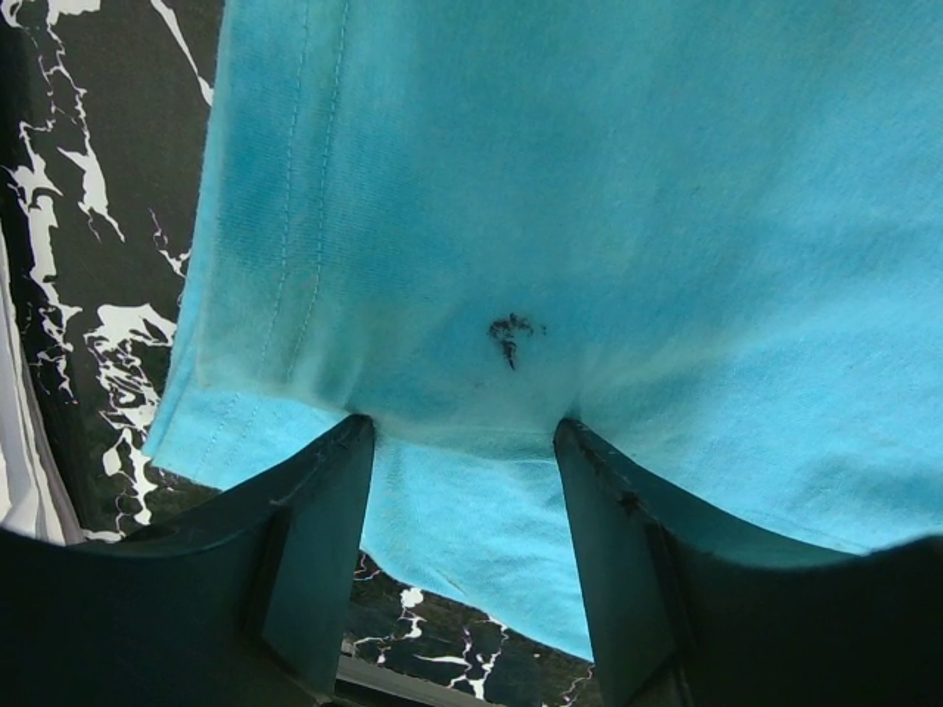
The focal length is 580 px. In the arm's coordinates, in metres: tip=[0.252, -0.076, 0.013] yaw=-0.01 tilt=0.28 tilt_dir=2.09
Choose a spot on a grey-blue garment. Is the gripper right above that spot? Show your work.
Grey-blue garment: pixel (646, 220)
Spot straight below the gripper: (466, 433)
Gap right in the picture ~ 0.035 m
Gap up in the picture ~ 0.059 m
Picture right, in the arm's axes = (cos(yaw), sin(yaw)) = (cos(-0.01), sin(-0.01)) = (1.000, -0.010)
Picture up, in the arm's axes = (-sin(yaw), cos(yaw)) = (0.010, 1.000)
Move = gap right * picture right + gap up * picture up = 0.035 * (1.000, -0.010) + 0.059 * (0.010, 1.000) = (0.036, 0.059) m
Goal = tip + move = (0.252, -0.076) + (0.036, 0.059) = (0.288, -0.017) m
Distance to move = sqrt(0.036**2 + 0.059**2) = 0.069 m
Lined up (within 0.02 m)? 0.069 >= 0.02, so no
